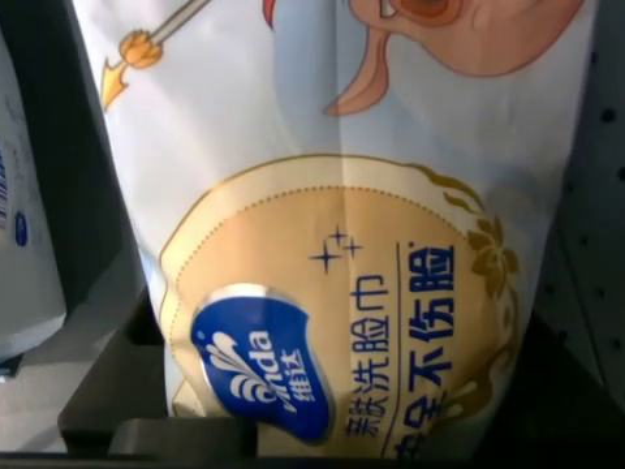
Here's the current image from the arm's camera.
[request] Find the distance between the spot at pixel (60,308) and the camera. Round it. Don't use digits.
[reply] fifteen centimetres
[request] Find the distance between the spot at pixel (30,198) and the camera. Round it. Don't use digits.
[reply] thirteen centimetres
[request] Find the distance between the spot at pixel (86,134) and the camera. Round it. Don't use digits.
[reply] seventeen centimetres
[request] Find the distance between the spot at pixel (13,411) and the camera. Round it. Don't use digits.
[reply] fifteen centimetres
[request] Find the distance between the spot at pixel (607,130) and the camera. Round it. Don't use digits.
[reply] twenty centimetres
[request] Find the distance between the spot at pixel (600,155) and the camera. Round it. Don't use digits.
[reply] twenty centimetres
